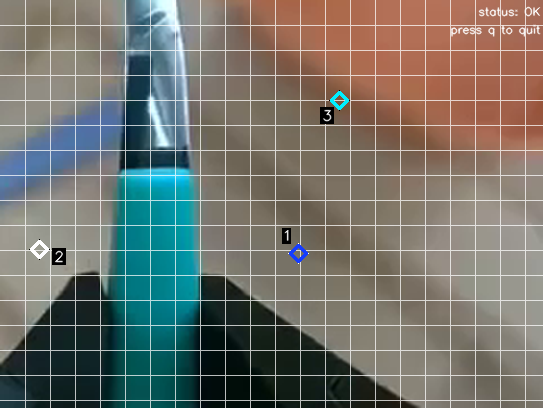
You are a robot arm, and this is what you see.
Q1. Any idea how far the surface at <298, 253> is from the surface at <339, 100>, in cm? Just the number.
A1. 6.0

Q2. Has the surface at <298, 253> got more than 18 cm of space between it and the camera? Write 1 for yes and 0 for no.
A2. 1

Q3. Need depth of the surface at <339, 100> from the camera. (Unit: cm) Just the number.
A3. 28.9

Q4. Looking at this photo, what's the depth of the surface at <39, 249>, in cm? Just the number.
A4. 27.9

